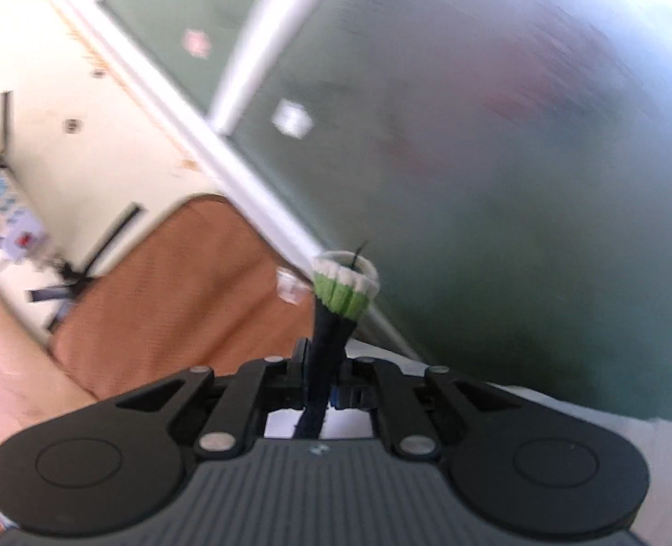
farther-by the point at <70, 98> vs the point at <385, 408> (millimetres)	225
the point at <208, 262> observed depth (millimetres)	430
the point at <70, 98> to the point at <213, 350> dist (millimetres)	398
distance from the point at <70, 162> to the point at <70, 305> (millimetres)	185
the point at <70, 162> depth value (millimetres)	314
